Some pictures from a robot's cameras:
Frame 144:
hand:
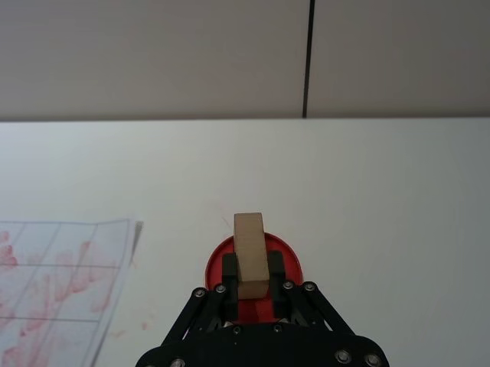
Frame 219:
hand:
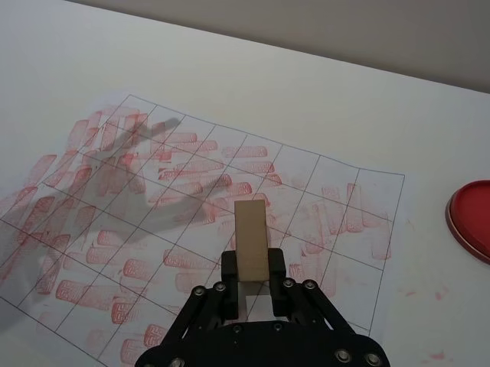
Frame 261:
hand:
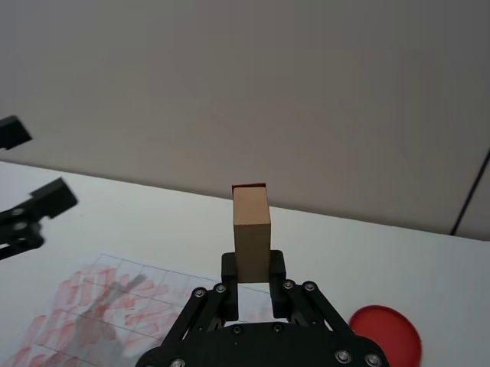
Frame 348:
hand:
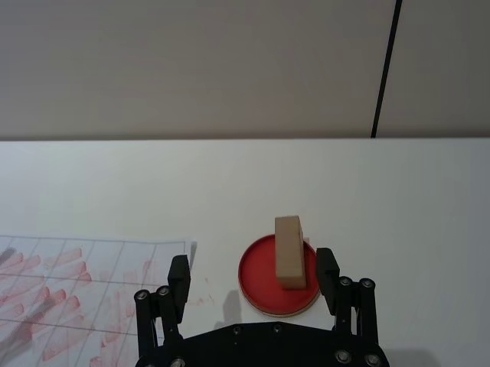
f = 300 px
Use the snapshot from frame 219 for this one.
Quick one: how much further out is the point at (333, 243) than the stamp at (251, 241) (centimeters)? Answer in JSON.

{"answer_cm": 3.2}

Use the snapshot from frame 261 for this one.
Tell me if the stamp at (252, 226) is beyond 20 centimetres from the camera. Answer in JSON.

{"answer": false}

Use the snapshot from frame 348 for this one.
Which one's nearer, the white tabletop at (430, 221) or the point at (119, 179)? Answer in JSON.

{"answer": "white tabletop at (430, 221)"}

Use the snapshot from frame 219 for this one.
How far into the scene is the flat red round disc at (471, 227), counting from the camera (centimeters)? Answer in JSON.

{"answer_cm": 20.1}

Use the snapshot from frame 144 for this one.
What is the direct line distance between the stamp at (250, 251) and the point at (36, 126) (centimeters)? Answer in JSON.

{"answer_cm": 34.1}

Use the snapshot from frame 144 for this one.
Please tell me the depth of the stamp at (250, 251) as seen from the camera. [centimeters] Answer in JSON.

{"answer_cm": 17.3}

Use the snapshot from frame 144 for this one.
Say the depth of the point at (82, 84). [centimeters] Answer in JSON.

{"answer_cm": 34.8}

